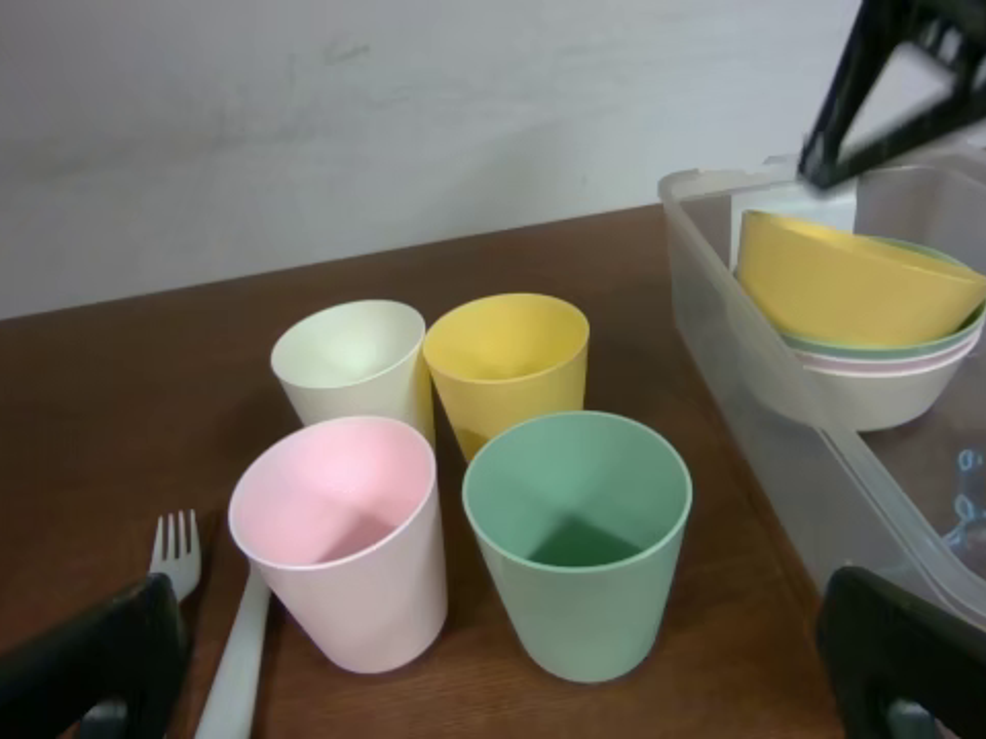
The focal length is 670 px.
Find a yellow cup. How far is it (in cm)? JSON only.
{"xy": [510, 339], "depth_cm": 34.6}
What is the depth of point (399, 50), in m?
0.525
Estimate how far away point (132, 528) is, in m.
0.355
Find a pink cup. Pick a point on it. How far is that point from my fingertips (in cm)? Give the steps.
Where the fingertips would meet: pixel (503, 607), depth ≈ 9.5 cm
Pink cup: pixel (335, 530), depth ≈ 28.7 cm
Ahead = object depth - fingertip depth = 28.7 - 9.5 = 19.2 cm
Right of the fingertips ≈ -7.4 cm
Down from the fingertips ≈ 3.5 cm
Total distance = sqrt(ahead^2 + right^2 + down^2) = sqrt(19.2^2 + (-7.4)^2 + 3.5^2) = 20.9 cm
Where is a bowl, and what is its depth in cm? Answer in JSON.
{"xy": [847, 288], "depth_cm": 29.5}
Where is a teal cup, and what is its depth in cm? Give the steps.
Location: (578, 479)
Edges: (546, 416), (643, 658)
Size in pixels = sqrt((643 - 546)^2 + (658 - 416)^2) = 261 px
True size ≈ 9.7 cm
Distance = focal length * true size / size in pixels = 670 * 9.7 / 261 = 24.9 cm
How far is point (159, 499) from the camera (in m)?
0.371
